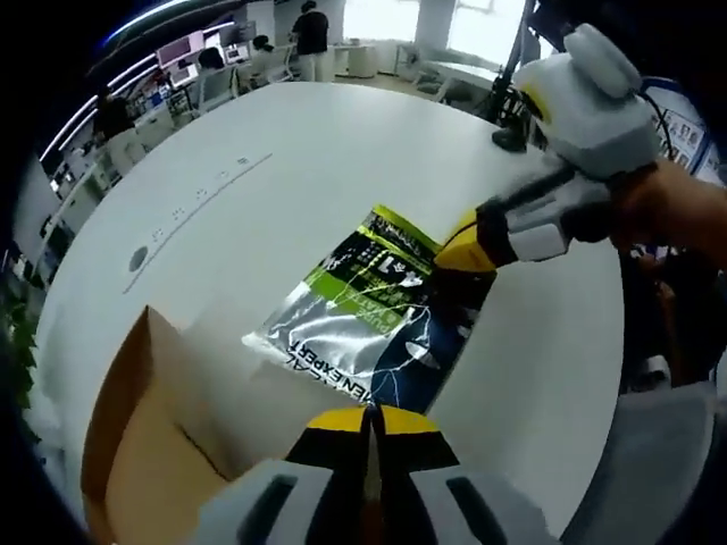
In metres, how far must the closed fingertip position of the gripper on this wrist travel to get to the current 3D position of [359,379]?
0.018

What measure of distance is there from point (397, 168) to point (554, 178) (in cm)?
21.4

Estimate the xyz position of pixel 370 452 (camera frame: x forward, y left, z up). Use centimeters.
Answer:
(13.6, 0.3, -10.5)

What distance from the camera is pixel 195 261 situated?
199 mm

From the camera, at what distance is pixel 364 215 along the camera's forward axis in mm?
231

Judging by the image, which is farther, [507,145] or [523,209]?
[507,145]

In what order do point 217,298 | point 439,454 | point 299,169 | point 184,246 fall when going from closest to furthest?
1. point 439,454
2. point 217,298
3. point 184,246
4. point 299,169

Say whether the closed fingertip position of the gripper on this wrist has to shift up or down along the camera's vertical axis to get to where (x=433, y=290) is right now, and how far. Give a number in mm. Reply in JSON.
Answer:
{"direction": "up", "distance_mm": 55}

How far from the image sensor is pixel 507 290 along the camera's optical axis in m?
0.199

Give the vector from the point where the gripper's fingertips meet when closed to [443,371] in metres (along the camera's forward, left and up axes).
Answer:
(0.029, -0.049, -0.001)

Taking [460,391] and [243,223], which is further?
[243,223]

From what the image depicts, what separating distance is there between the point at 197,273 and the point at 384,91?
0.633m

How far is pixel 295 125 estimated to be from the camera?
34.0 centimetres

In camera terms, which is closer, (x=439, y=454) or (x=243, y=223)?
(x=439, y=454)

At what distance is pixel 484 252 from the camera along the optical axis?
13.2cm

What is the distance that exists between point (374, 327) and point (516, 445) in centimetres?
14.8

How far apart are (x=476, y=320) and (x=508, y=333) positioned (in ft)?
0.107

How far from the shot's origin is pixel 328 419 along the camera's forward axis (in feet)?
0.277

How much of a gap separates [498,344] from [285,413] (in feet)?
0.563

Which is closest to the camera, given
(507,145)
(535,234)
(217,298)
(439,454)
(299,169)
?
(439,454)

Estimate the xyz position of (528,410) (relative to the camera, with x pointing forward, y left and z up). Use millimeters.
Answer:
(150, -125, -93)

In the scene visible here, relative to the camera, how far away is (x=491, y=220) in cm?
12.4

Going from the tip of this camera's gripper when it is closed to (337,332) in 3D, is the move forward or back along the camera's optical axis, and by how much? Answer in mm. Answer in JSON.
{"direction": "forward", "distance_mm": 27}

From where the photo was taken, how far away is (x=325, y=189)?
24.9cm

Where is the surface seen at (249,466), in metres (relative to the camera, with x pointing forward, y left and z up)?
(0.124, 0.092, -0.124)

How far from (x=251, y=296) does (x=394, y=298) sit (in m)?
0.120

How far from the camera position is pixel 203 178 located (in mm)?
268
